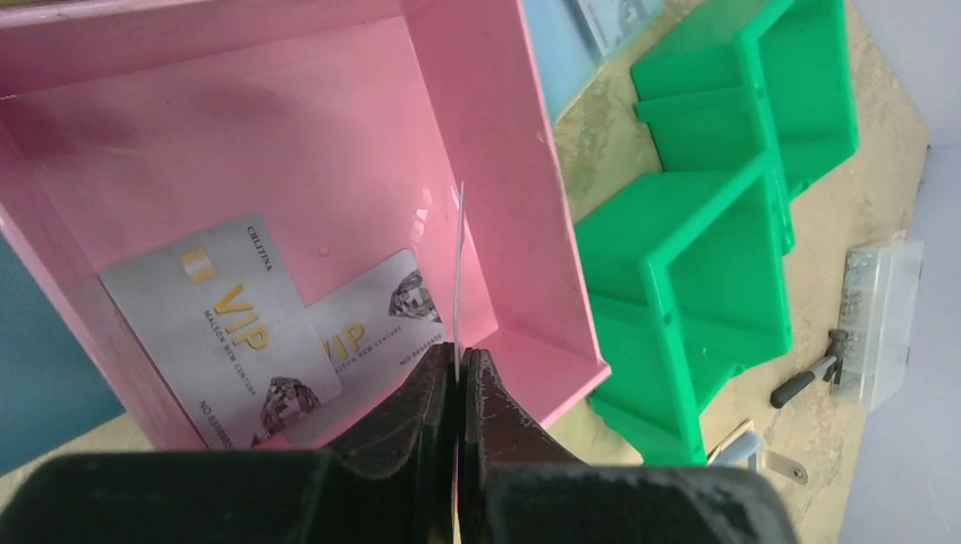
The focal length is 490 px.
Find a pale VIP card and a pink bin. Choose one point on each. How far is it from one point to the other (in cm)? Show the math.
Pale VIP card: pixel (205, 295), depth ~ 17.8 cm
Pink bin: pixel (312, 112), depth ~ 19.1 cm
Difference across the image ~ 7.9 cm
Depth difference = 19.1 - 17.8 = 1.3 cm
Straight-line distance = sqrt(difference across the image**2 + depth difference**2) = sqrt(7.9**2 + 1.3**2) = 8.0 cm
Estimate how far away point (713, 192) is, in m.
0.251
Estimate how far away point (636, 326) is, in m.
0.249
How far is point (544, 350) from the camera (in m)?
0.233
